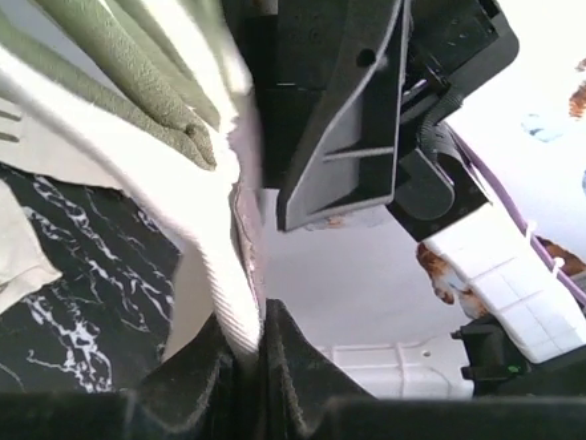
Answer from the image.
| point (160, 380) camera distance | 8 cm. |
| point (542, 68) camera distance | 64 cm. |
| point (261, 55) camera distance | 25 cm. |
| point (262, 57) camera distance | 25 cm. |
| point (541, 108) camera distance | 66 cm. |
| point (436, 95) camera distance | 33 cm. |
